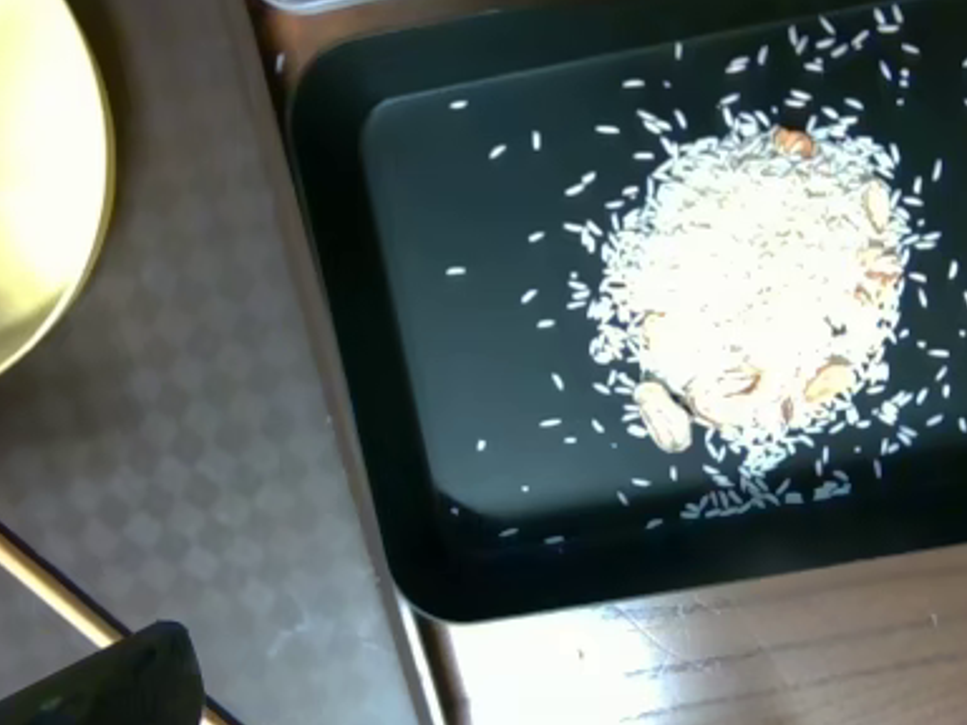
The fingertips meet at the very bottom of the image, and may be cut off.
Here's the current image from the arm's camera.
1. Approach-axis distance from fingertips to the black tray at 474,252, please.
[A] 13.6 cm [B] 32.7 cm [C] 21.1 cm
[C] 21.1 cm
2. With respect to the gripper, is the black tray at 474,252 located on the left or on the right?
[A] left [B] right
[A] left
